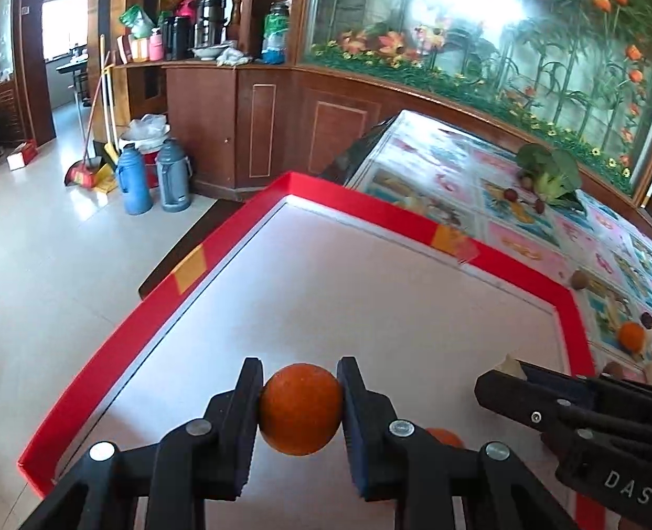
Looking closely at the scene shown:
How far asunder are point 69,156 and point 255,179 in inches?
69.31

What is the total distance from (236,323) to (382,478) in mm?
120

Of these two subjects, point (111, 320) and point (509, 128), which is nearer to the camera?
point (111, 320)

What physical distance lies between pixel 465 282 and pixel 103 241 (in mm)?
1513

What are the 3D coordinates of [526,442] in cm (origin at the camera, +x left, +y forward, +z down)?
(-11.7, 13.6, 9.6)

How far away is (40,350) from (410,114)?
133.6 centimetres

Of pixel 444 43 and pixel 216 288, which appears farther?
pixel 444 43

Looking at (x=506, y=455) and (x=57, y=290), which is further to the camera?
(x=57, y=290)

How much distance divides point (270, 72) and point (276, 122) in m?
0.244

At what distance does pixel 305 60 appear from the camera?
48.56 inches

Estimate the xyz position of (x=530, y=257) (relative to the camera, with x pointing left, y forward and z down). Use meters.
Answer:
(-0.227, 0.307, -0.012)

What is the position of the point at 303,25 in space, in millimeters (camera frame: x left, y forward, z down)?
(70, 1120, -1041)

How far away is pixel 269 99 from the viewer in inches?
50.91

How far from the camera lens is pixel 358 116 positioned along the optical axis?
50.36 inches

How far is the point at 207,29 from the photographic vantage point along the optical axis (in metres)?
1.231

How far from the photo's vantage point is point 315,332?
170 millimetres

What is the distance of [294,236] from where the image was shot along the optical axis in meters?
0.227

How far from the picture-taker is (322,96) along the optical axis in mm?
1268

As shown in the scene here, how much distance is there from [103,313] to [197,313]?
3.593ft

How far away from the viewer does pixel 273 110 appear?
133.3 centimetres

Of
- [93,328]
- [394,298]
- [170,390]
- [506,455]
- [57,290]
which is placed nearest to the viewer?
[506,455]

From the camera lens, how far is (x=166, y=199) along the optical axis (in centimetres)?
142.4

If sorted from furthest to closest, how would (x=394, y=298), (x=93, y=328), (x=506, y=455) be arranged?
(x=93, y=328)
(x=394, y=298)
(x=506, y=455)
